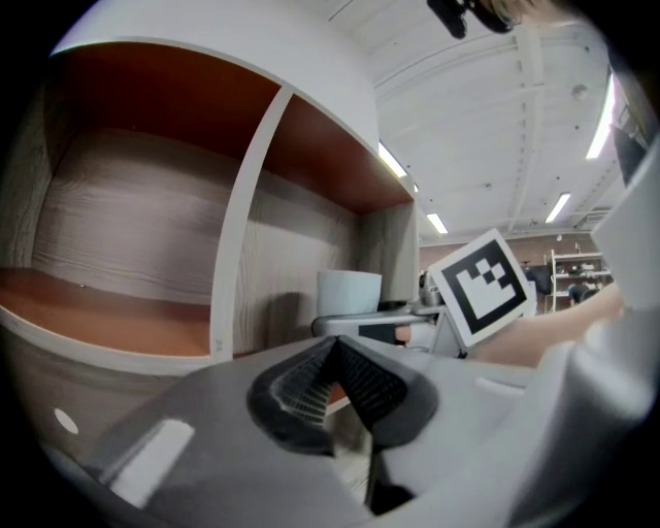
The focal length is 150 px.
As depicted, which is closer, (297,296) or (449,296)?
(449,296)

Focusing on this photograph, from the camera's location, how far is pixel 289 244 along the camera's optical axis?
0.23m

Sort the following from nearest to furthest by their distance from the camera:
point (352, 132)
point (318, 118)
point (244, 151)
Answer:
1. point (318, 118)
2. point (352, 132)
3. point (244, 151)

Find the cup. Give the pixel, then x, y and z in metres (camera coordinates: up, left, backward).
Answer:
(349,293), at (-0.031, -0.016, -0.153)

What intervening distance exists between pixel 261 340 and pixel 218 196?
8.09 inches

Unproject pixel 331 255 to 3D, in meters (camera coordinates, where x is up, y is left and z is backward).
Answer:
(0.014, 0.002, -0.288)

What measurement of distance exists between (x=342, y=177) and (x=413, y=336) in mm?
225

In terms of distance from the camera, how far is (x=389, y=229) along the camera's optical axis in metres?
0.28

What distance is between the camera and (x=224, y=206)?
17.5 centimetres

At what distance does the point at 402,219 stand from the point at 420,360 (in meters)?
0.26

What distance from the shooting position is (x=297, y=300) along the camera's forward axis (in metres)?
0.24

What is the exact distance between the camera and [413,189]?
0.843 ft

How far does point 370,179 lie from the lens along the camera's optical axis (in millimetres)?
218

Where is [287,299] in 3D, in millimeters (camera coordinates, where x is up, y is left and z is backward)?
(-56, 68, -226)

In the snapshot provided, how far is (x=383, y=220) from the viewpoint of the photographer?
0.30 meters

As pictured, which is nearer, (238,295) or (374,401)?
(374,401)

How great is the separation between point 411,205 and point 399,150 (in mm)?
2194

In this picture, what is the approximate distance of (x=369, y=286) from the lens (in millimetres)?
157
